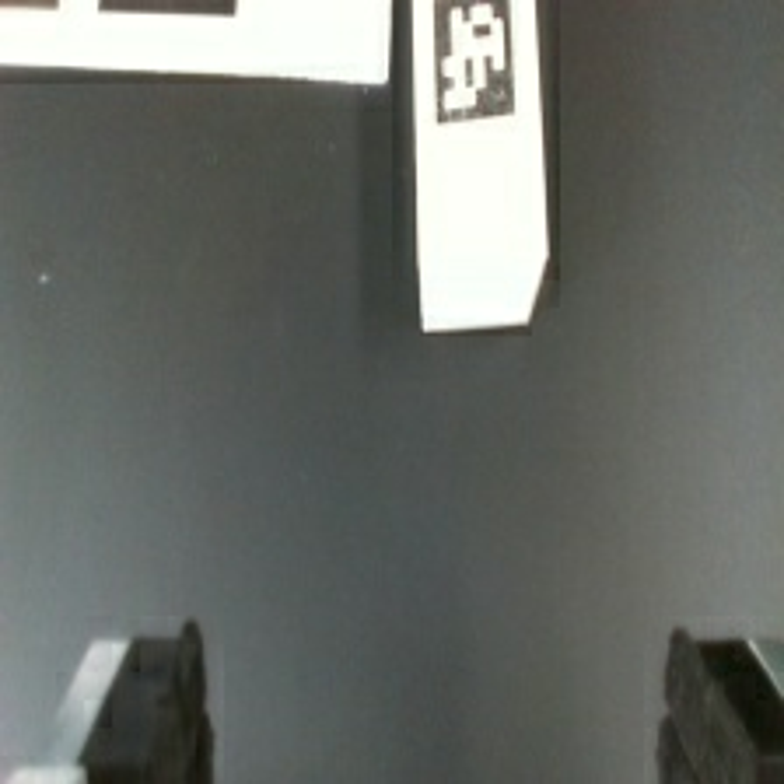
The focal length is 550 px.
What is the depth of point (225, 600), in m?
0.154
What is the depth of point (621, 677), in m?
0.144
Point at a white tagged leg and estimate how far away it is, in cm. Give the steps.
Pixel: (484, 176)
Opposite edges: (418, 167), (548, 163)
Size in pixels = √((548 − 418)² + (167 − 163)²) = 130 px
Physical size ≈ 3.1 cm
Distance from the camera = focal length × physical size ÷ size in pixels = 550 × 3.1 ÷ 130 = 13.1 cm
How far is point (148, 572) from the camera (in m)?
0.157
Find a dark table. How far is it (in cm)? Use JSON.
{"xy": [246, 421], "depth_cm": 16.1}
